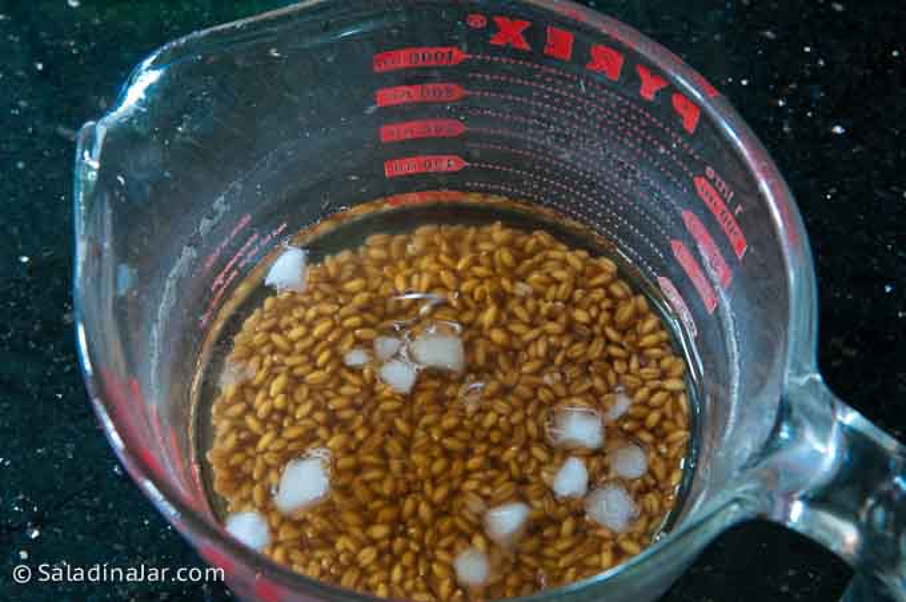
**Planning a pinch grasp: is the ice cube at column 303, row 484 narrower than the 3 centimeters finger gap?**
Yep

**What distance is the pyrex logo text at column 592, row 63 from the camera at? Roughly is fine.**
40 centimeters

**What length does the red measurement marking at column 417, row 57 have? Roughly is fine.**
2 centimeters

